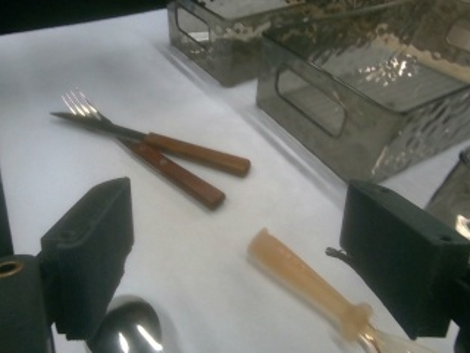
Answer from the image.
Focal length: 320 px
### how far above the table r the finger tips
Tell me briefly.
I'd estimate 0.108 m.

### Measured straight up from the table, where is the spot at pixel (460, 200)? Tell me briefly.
Its height is 0.055 m.

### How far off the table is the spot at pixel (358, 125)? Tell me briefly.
Its height is 0.056 m.

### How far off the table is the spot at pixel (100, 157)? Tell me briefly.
It's 0.000 m up.

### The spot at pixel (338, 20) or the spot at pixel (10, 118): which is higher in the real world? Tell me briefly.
It's the spot at pixel (338, 20).

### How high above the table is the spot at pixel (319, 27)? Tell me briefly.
Its height is 0.068 m.

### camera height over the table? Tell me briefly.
It's 0.193 m up.

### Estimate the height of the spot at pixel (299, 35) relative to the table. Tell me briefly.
Its height is 0.065 m.

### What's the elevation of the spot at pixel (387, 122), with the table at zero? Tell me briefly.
It's 0.069 m up.

